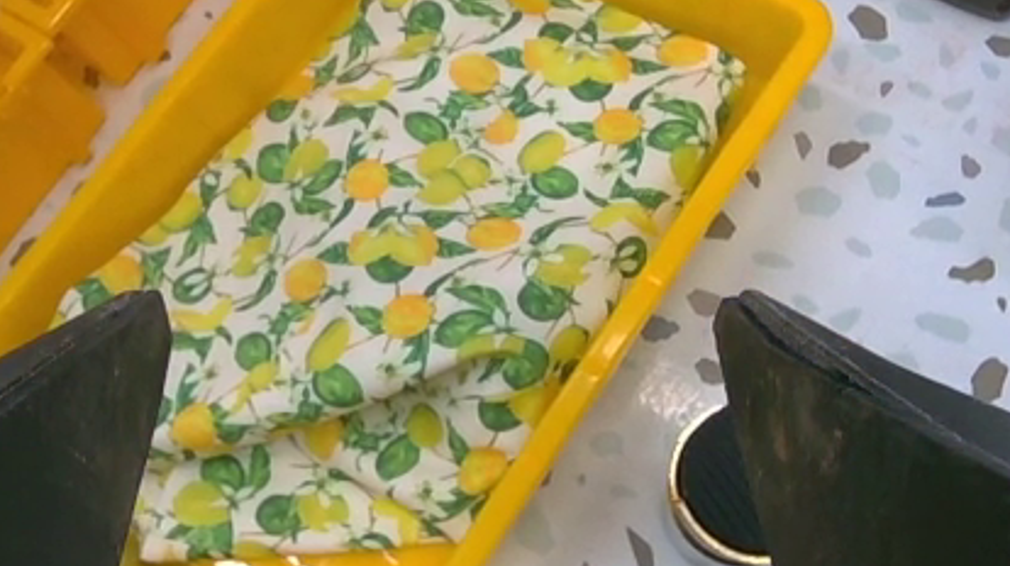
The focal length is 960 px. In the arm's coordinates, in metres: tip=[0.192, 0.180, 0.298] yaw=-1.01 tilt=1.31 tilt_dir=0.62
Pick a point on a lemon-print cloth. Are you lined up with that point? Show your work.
Lemon-print cloth: at (396, 262)
Going straight down, the gripper lands at: (582, 513)
Gap right in the picture ≈ -0.070 m
Gap up in the picture ≈ 0.098 m
Picture right, in the arm's axes = (cos(yaw), sin(yaw)) = (cos(-1.01), sin(-1.01)) = (0.532, -0.847)
Picture up, in the arm's axes = (-sin(yaw), cos(yaw)) = (0.847, 0.532)
Move = gap right × picture right + gap up × picture up = -0.070 × (0.532, -0.847) + 0.098 × (0.847, 0.532) = (0.046, 0.111) m
Target = tip + move = (0.192, 0.180) + (0.046, 0.111) = (0.238, 0.291) m
Length of the move = √(0.046² + 0.111²) = 0.120 m
Lined up (within 0.02 m)? 0.120 ≥ 0.02, so no
